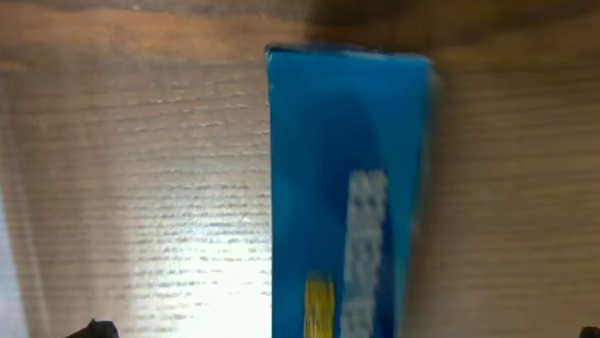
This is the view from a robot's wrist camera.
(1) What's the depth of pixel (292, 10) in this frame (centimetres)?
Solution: The depth is 16.4 centimetres.
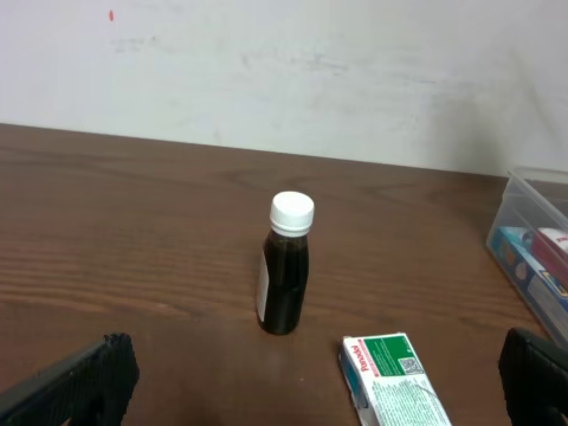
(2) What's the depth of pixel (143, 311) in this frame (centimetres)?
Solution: The depth is 31.8 centimetres.
